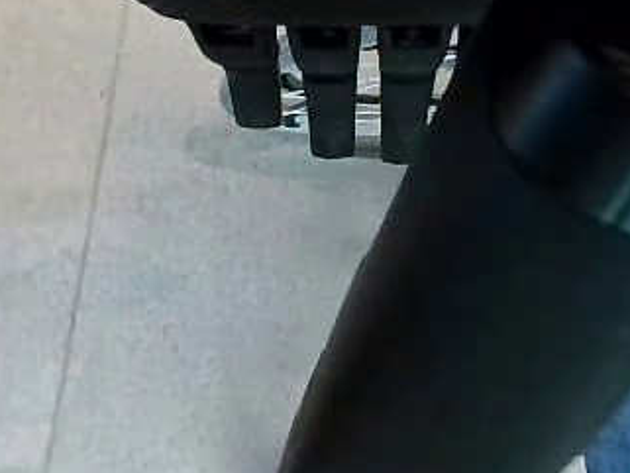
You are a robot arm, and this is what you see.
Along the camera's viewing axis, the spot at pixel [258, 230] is 675 millimeters out.
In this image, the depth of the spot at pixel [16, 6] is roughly 576 millimeters.
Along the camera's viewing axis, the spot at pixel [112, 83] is 617 millimeters out.
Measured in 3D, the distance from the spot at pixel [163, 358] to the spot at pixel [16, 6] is 373 millimeters.
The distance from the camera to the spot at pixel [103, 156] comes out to 631 millimeters.
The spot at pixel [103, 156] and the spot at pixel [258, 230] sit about 177 millimeters from each other.
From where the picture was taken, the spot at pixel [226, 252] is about 668 millimeters away.
